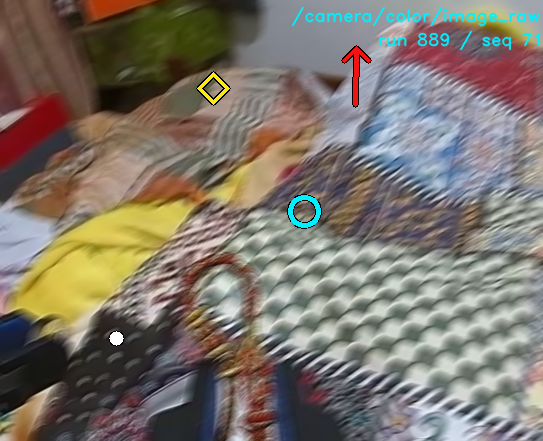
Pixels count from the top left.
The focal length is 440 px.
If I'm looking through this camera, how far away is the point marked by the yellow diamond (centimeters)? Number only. 108.4
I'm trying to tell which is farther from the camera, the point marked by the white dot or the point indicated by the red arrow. point indicated by the red arrow
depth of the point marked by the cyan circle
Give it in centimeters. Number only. 48.1
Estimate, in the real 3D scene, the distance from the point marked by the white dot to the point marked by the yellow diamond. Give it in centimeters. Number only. 87.2
